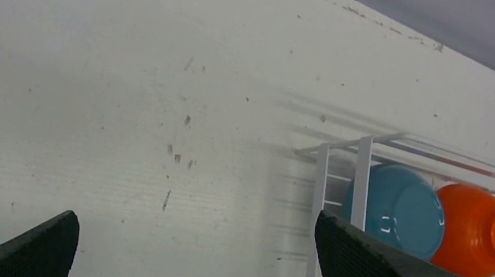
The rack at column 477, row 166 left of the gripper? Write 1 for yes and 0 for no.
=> 0
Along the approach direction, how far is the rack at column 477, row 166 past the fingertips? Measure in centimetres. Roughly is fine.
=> 18 centimetres
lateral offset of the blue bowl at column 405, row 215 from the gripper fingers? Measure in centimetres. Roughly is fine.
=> right 19 centimetres
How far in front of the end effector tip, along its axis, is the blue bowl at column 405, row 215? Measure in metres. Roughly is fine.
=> 0.13 metres
